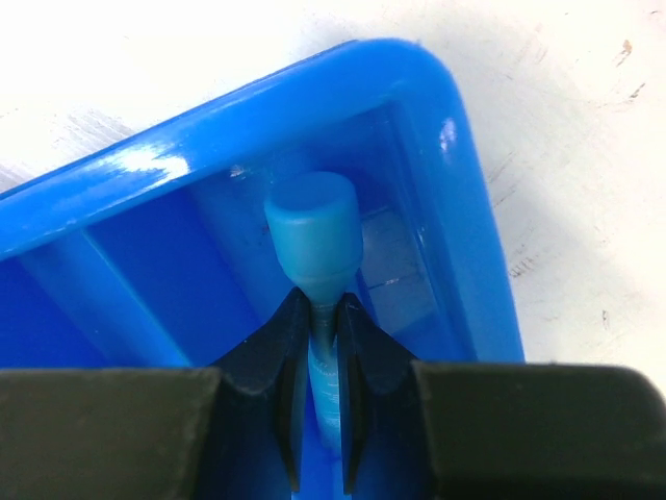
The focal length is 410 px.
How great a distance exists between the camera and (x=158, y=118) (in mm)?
150

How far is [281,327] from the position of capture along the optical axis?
10.4 centimetres

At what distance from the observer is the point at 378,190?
0.526 ft

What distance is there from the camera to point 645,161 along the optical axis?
0.16 m

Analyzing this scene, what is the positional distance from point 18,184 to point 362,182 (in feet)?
0.45

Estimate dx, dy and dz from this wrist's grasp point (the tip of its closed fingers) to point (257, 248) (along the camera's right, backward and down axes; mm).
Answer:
(-28, -23, -19)

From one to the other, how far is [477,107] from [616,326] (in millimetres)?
136

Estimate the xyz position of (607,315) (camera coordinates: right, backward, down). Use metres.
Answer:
(0.134, -0.196, 0.032)

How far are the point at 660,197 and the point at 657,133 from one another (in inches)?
1.12

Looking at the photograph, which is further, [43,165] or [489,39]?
[43,165]

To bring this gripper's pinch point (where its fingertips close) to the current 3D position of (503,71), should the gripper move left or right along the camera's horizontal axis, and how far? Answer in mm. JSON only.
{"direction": "right", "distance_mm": 63}

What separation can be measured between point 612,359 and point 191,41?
243mm

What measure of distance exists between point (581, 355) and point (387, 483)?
0.653ft

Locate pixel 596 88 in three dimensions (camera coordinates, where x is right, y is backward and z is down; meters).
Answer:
(0.095, -0.145, -0.057)

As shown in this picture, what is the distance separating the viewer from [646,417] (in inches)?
1.23

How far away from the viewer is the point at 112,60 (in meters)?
0.14

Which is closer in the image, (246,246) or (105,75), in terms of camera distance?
(105,75)

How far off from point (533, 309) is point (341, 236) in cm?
12.2

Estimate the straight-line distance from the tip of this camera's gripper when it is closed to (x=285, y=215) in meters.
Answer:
0.04

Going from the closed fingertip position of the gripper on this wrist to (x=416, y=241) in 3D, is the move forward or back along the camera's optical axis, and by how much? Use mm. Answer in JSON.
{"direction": "forward", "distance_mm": 22}

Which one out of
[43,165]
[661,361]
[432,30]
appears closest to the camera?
[432,30]

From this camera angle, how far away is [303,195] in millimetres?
122

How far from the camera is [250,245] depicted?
17.2cm

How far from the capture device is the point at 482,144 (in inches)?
6.08

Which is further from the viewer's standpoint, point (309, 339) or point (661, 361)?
point (661, 361)

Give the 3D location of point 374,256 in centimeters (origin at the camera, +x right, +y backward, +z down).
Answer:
(1.8, -17.6, 0.3)

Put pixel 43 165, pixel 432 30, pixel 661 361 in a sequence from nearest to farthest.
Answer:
1. pixel 432 30
2. pixel 43 165
3. pixel 661 361
